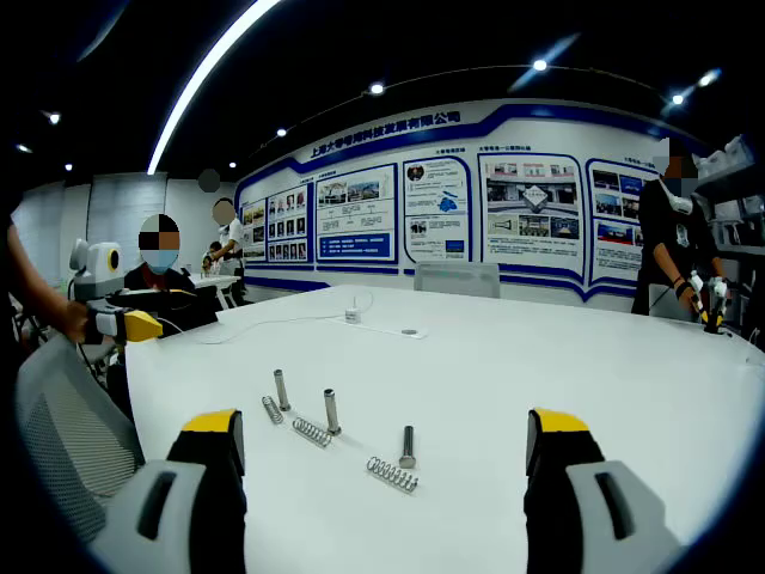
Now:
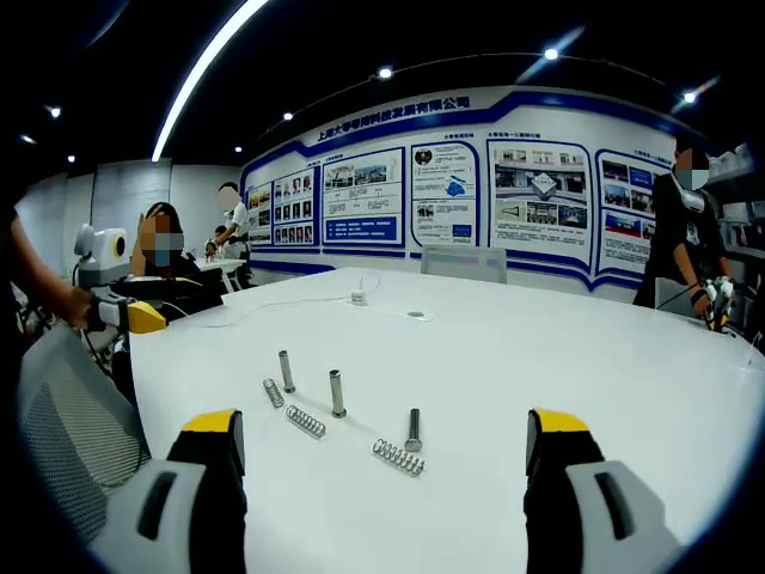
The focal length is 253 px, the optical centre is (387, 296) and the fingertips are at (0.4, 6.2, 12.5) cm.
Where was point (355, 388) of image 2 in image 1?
[348, 407]
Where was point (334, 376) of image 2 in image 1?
[328, 395]
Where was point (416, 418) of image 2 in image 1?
[410, 435]
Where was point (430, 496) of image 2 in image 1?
[425, 511]
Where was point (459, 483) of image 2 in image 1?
[453, 498]
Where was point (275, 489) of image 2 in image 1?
[273, 503]
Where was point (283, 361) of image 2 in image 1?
[278, 380]
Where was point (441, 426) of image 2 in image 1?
[435, 442]
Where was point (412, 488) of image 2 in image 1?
[406, 504]
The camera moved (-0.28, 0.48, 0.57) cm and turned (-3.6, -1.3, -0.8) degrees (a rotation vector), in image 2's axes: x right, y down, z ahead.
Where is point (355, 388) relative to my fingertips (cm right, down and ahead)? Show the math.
Match in image 1: (348, 407)
Lens distortion: small
With the camera's turn undone = (348, 407) rotated by (3.6, 1.3, 0.8) degrees = (353, 388)
Shift in x = 353 - 355 = -2 px, too small to triangulate
Depth ≈ 32.0 cm
Right of the camera ≈ -4.2 cm
Down from the camera ≈ 12.2 cm
From the fingertips = (right, down, depth) - fingertips = (-4.2, 12.2, 32.0) - (0.4, 6.2, 12.5) = (-4.6, 6.0, 19.5) cm
Would the fingertips close on that exact spot? no
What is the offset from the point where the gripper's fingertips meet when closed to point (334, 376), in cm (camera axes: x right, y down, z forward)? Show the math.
Match in image 1: (328, 395)
Lens distortion: small
With the camera's turn undone = (328, 395) rotated by (3.6, 1.3, 0.8) degrees = (334, 376)
Shift in x = 334 - 334 = 0 px, too small to triangulate
Depth ≈ 24.8 cm
Right of the camera ≈ -5.5 cm
Down from the camera ≈ 8.2 cm
From the fingertips = (right, down, depth) - fingertips = (-5.5, 8.2, 24.8) - (0.4, 6.2, 12.5) = (-5.9, 2.0, 12.3) cm
Would the fingertips close on that exact spot? no
